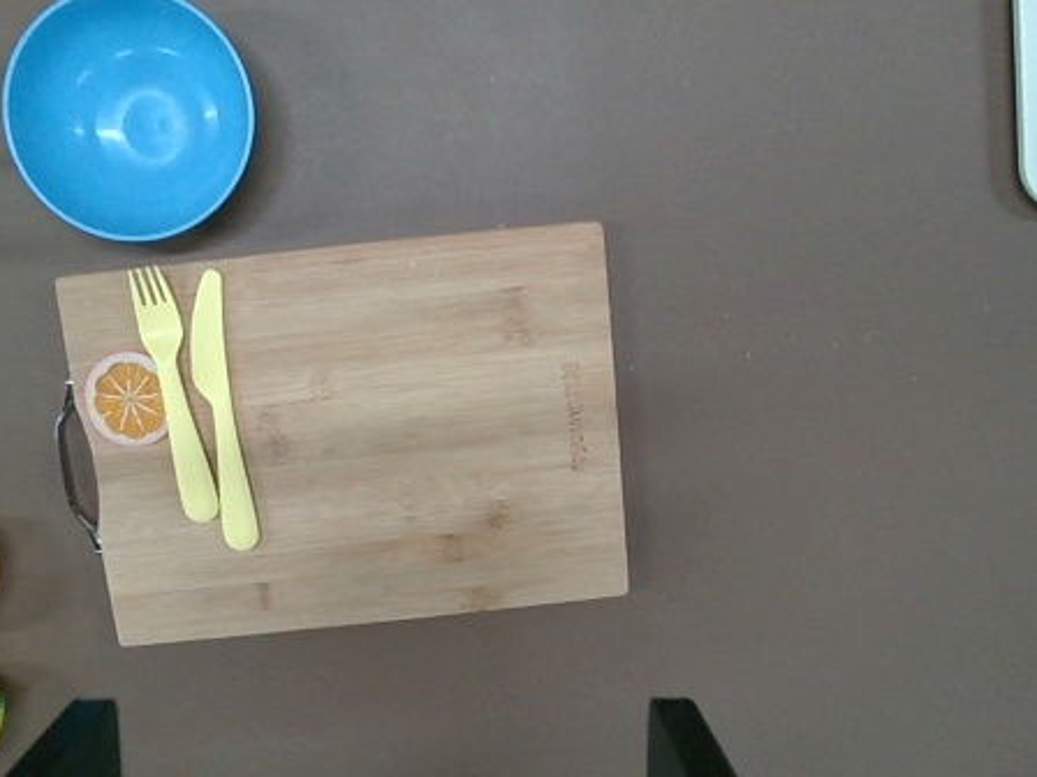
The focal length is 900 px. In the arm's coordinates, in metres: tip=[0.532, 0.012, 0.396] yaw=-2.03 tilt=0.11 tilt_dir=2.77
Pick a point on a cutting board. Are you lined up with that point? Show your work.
Cutting board: pixel (422, 380)
Spot straight below the gripper: (420, 357)
Gap right in the image ≈ 0.001 m
Gap up in the image ≈ -0.014 m
Image right, in the arm's axes = (cos(yaw), sin(yaw)) = (cos(-2.03), sin(-2.03)) = (-0.443, -0.896)
Image up, in the arm's axes = (-sin(yaw), cos(yaw)) = (0.896, -0.443)
Move = gap right · image right + gap up · image up = 0.001 · (-0.443, -0.896) + (-0.014) · (0.896, -0.443) = (-0.013, 0.005) m
New position = tip + move = (0.532, 0.012) + (-0.013, 0.005) = (0.519, 0.017) m
Length of the move = √((-0.013)² + 0.005²) = 0.014 m
Lined up (within 0.02 m)? 0.014 < 0.02, so yes
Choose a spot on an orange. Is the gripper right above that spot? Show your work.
Orange: pixel (123, 394)
Spot straight below the gripper: (420, 357)
Gap right in the image ≈ -0.179 m
Gap up in the image ≈ -0.018 m
Image right, in the arm's axes = (cos(yaw), sin(yaw)) = (cos(-2.03), sin(-2.03)) = (-0.443, -0.896)
Image up, in the arm's axes = (-sin(yaw), cos(yaw)) = (0.896, -0.443)
Move = gap right · image right + gap up · image up = -0.179 · (-0.443, -0.896) + (-0.018) · (0.896, -0.443) = (0.063, 0.168) m
New position = tip + move = (0.532, 0.012) + (0.063, 0.168) = (0.595, 0.180) m
Length of the move = √(0.063² + 0.168²) = 0.179 m
Lined up (within 0.02 m)? 0.179 ≥ 0.02, so no
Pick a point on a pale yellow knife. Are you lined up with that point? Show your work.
Pale yellow knife: pixel (207, 334)
Spot straight below the gripper: (420, 357)
Gap right in the image ≈ -0.126 m
Gap up in the image ≈ 0.017 m
Image right, in the arm's axes = (cos(yaw), sin(yaw)) = (cos(-2.03), sin(-2.03)) = (-0.443, -0.896)
Image up, in the arm's axes = (-sin(yaw), cos(yaw)) = (0.896, -0.443)
Move = gap right · image right + gap up · image up = -0.126 · (-0.443, -0.896) + 0.017 · (0.896, -0.443) = (0.071, 0.105) m
New position = tip + move = (0.532, 0.012) + (0.071, 0.105) = (0.603, 0.117) m
Length of the move = √(0.071² + 0.105²) = 0.127 m
Lined up (within 0.02 m)? 0.127 ≥ 0.02, so no
